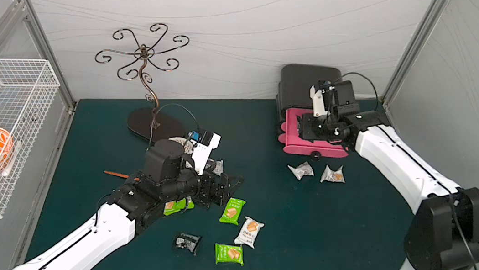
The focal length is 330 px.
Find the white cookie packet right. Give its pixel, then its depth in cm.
(336, 175), 100.7 cm
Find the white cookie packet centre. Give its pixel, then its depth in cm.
(247, 234), 89.9 cm
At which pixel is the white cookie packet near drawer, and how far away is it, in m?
(305, 168), 1.020 m
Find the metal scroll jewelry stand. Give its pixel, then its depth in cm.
(154, 122), 114.5 cm
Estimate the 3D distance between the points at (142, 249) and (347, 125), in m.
0.601
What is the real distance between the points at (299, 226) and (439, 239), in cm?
49.6
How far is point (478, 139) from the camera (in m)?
0.828
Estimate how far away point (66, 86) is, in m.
1.208
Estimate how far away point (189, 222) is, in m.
0.956
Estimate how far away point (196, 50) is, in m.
1.121
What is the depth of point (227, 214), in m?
0.941
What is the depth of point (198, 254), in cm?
86.8
